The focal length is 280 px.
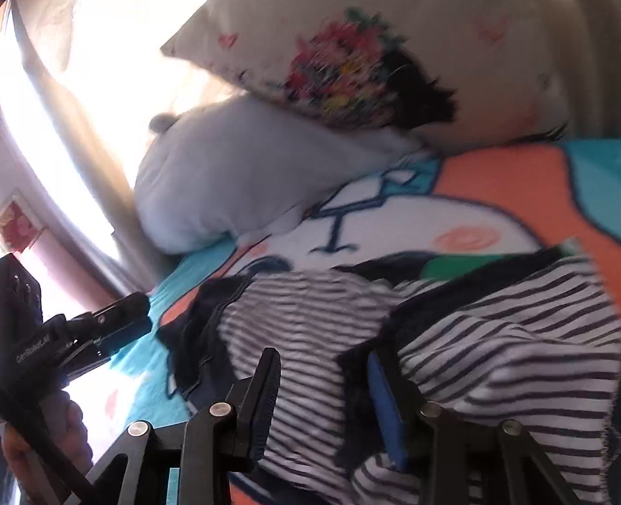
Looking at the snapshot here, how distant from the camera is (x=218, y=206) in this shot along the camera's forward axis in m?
0.34

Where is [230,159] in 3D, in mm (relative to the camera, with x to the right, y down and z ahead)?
(-92, -107, 303)

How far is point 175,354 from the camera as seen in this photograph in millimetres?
212

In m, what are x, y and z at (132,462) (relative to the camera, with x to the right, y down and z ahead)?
(-0.047, 0.051, 0.046)

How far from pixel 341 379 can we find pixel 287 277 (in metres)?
0.10

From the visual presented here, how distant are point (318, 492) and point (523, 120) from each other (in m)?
0.33

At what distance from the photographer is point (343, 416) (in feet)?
0.37

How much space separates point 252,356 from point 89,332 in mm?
115

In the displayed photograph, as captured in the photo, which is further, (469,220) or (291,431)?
(469,220)

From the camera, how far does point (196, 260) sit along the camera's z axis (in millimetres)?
428

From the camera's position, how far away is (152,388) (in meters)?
0.24

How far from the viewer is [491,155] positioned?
22.6 cm

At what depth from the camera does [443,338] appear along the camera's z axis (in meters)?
0.10

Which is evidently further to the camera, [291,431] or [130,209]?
[130,209]

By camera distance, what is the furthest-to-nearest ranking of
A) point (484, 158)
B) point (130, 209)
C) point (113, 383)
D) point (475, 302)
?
point (130, 209), point (113, 383), point (484, 158), point (475, 302)

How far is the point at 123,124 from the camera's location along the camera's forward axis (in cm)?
38.9

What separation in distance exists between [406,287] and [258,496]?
0.482ft

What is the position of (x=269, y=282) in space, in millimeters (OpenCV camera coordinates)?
(-32, 23, 216)

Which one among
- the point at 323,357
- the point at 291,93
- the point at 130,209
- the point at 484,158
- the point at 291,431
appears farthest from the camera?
the point at 130,209

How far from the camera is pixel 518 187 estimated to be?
0.18m

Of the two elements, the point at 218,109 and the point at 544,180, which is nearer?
the point at 544,180

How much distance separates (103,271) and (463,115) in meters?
1.38

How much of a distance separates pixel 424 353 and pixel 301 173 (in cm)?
25.5
